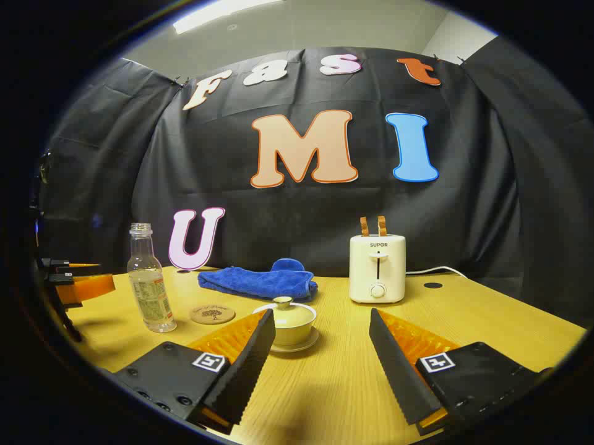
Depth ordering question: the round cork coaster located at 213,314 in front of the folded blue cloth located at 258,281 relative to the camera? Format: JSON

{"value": true}

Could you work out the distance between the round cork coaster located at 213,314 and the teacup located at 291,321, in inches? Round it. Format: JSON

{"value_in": 8}

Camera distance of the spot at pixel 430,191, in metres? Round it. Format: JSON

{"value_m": 0.55}

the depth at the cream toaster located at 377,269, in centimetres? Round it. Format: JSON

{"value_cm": 38}

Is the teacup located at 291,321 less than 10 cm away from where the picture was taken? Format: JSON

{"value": false}

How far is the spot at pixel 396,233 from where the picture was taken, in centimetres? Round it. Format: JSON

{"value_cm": 59}

